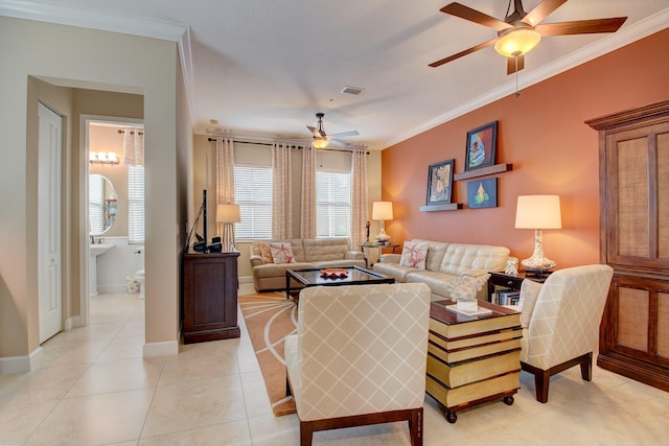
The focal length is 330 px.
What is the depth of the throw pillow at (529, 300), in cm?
237.3
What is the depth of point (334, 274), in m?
4.422
